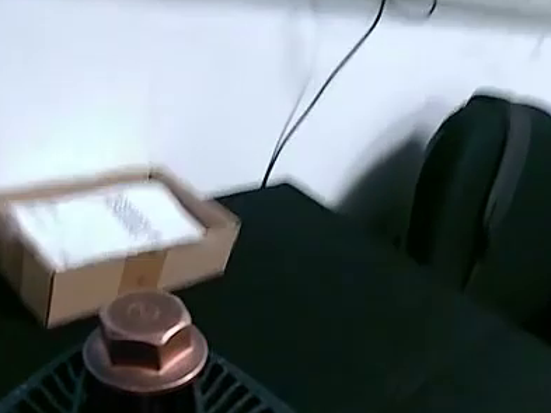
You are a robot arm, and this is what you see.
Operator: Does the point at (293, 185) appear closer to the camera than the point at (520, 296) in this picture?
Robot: Yes
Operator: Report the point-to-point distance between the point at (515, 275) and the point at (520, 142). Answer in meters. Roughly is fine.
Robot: Roughly 0.22 m
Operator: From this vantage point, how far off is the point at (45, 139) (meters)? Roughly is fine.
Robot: Roughly 0.48 m
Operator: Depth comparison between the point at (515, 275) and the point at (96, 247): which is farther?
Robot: The point at (515, 275)
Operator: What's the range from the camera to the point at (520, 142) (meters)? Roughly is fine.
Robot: Roughly 1.05 m
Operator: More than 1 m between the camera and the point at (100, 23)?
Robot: No
